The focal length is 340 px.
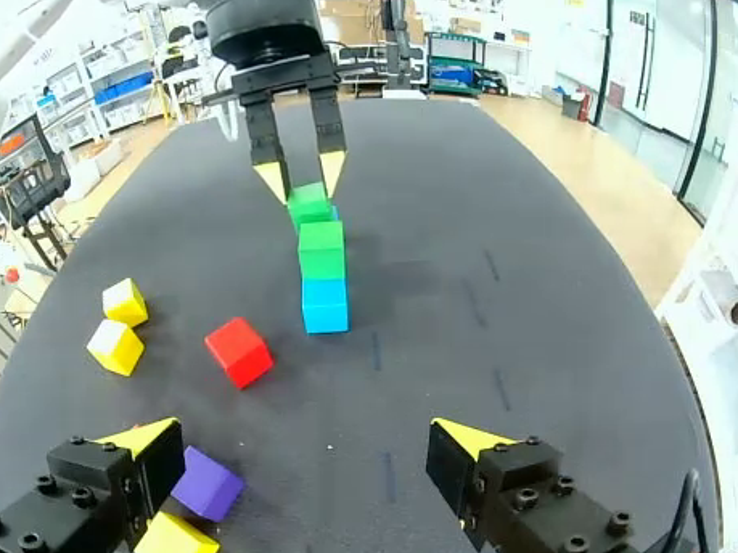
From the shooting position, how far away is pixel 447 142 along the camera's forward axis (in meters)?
0.497

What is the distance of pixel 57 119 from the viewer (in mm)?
1918

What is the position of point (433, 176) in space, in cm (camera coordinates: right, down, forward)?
(8.3, -12.7, 41.2)

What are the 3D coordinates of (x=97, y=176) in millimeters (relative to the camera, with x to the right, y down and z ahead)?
(-2362, -983, 2228)

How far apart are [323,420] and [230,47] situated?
0.793ft

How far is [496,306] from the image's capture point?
0.855ft

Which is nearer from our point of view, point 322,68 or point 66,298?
point 322,68

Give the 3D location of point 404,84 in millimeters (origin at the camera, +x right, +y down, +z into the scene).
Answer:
(312, -1448, 2269)

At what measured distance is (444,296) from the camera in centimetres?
26.8

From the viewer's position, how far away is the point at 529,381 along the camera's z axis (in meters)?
0.211

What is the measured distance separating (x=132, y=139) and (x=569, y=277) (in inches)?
168.87

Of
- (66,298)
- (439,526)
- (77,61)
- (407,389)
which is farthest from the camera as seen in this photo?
(77,61)

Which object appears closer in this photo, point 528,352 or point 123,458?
point 123,458

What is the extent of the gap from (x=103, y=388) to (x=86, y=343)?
64 mm

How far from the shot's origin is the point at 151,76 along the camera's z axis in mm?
2978

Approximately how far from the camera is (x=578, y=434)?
180mm

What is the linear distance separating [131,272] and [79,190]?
2910 mm

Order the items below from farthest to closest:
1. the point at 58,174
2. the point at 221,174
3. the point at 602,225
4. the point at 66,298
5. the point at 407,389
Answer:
the point at 602,225
the point at 58,174
the point at 221,174
the point at 66,298
the point at 407,389

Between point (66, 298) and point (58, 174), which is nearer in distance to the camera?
point (66, 298)

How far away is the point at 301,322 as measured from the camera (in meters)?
0.249

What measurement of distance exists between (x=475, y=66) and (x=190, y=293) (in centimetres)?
427.4

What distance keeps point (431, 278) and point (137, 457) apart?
25.1 cm

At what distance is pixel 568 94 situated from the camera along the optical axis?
3.620 metres
